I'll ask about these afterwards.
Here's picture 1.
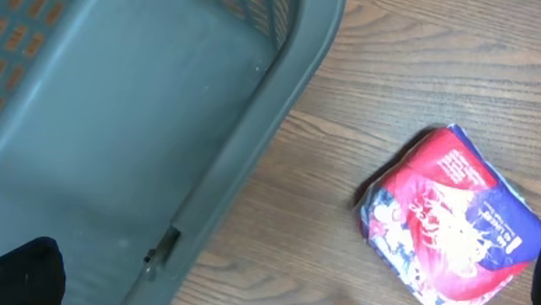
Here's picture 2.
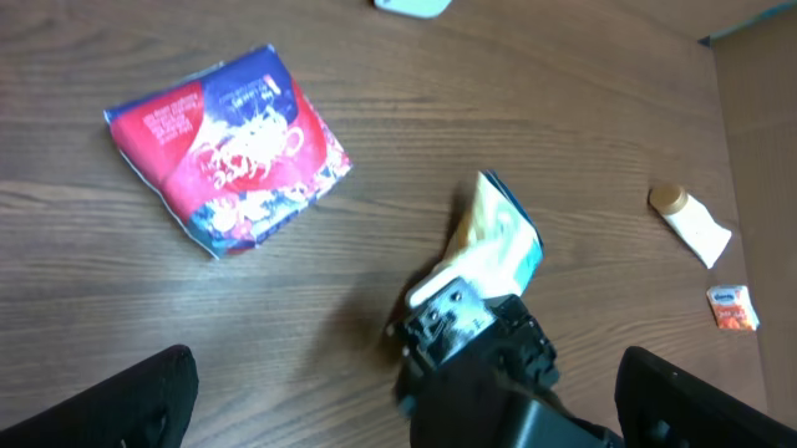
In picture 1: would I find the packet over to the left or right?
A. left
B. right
B
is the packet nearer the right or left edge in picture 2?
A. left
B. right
A
